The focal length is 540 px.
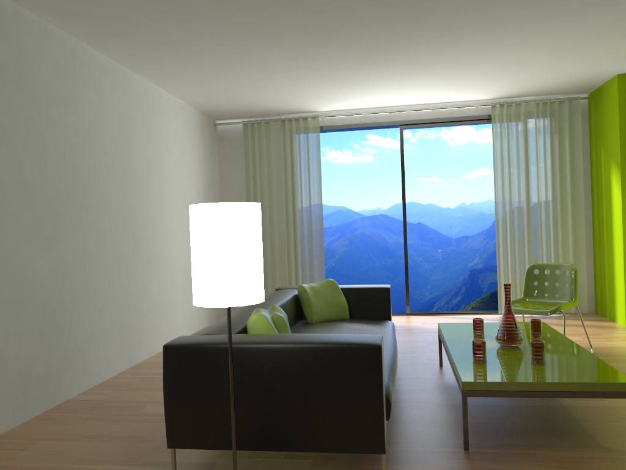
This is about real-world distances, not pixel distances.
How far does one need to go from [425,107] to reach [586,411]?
4511mm

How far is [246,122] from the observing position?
23.2 ft

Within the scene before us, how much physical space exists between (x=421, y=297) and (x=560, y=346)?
9.70 meters

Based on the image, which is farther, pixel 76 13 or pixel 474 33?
pixel 474 33

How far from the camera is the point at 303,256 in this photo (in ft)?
22.9

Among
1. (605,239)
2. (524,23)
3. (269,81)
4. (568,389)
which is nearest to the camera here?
(568,389)

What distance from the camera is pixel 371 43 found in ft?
14.6

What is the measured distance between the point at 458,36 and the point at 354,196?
877 cm

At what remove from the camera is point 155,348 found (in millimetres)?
5200

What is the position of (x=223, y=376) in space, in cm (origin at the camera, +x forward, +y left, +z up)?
(244, 40, -64)

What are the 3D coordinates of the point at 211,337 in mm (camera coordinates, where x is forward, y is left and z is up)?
(2599, 485, -491)

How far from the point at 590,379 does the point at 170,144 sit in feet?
14.8

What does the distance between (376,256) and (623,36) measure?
29.2ft

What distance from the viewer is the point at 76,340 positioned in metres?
3.94

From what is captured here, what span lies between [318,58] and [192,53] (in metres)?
1.08

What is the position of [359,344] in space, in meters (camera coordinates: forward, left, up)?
(2.36, -0.20, -0.48)

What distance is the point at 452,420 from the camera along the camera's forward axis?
3136 mm

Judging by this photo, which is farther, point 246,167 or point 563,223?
point 246,167

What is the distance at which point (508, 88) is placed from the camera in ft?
19.9

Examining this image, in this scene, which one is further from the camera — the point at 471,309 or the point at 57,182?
the point at 471,309

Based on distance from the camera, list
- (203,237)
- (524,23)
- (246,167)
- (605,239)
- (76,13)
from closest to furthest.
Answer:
(203,237), (76,13), (524,23), (605,239), (246,167)

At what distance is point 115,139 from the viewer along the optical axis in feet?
15.1

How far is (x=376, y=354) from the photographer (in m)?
2.35
